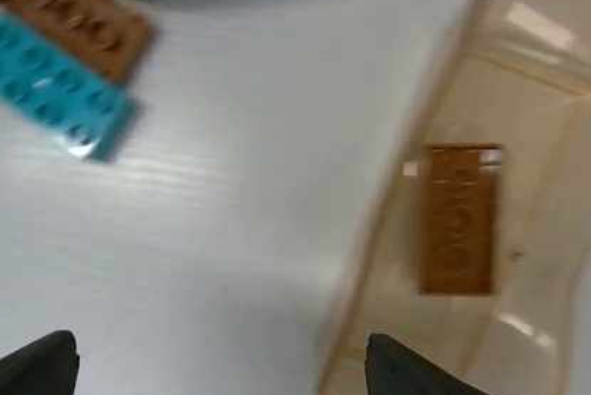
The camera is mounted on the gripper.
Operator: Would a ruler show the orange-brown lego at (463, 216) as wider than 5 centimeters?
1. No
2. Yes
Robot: 1. No
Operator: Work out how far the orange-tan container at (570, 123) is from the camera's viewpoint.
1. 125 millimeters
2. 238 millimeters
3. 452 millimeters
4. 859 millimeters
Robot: 2. 238 millimeters
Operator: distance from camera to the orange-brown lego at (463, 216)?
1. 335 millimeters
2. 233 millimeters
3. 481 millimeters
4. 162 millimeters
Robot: 2. 233 millimeters
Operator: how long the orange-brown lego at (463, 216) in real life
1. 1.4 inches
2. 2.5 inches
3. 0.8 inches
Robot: 2. 2.5 inches
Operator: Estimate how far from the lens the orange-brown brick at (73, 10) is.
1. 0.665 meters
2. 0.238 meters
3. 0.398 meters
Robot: 2. 0.238 meters
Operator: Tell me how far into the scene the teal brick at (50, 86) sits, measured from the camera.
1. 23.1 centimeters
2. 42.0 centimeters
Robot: 1. 23.1 centimeters
